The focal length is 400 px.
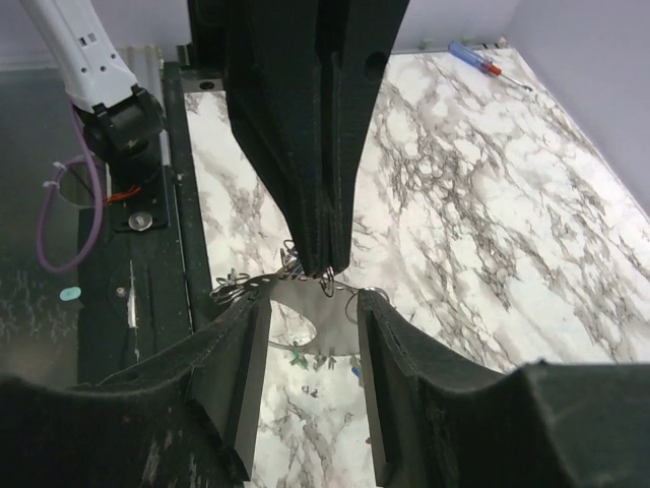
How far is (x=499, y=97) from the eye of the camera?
76.8 centimetres

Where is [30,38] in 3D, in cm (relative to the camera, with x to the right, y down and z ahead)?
(-48.8, -34.2, 64.6)

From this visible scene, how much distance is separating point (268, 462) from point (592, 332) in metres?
0.455

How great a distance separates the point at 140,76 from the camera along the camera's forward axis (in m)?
0.668

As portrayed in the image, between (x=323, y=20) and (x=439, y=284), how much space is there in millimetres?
473

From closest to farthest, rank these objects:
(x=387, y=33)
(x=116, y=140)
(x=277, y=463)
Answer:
(x=387, y=33)
(x=277, y=463)
(x=116, y=140)

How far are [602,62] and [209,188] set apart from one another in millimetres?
712

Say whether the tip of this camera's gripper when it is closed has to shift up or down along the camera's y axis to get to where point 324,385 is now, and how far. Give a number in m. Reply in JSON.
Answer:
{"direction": "down", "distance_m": 0.141}

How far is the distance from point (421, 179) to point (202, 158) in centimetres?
34.4

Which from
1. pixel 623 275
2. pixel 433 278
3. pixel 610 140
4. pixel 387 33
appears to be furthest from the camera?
pixel 610 140

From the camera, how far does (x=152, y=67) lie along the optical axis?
683mm

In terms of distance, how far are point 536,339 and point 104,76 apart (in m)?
0.607

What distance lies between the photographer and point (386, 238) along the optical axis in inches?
22.55

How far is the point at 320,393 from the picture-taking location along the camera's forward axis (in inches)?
17.97

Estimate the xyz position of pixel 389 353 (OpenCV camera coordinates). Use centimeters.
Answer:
(1.3, 2.3, 8.5)

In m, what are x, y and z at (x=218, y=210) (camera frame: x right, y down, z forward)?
(-0.154, -0.051, 0.562)

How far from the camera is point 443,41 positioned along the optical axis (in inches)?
34.05

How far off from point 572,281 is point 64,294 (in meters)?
0.681

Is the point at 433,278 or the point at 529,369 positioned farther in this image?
the point at 433,278

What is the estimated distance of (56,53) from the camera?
395 millimetres

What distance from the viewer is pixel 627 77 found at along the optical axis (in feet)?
2.170

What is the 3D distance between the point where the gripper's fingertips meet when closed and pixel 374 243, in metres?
0.423

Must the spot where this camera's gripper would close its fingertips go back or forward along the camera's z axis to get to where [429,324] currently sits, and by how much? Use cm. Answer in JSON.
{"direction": "forward", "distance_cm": 36.6}

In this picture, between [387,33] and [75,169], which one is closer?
[387,33]

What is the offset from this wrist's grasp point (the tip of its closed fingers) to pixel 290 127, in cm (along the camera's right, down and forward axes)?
(-0.6, -5.7, -2.4)

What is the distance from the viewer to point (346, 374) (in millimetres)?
470

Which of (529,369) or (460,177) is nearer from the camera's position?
(529,369)
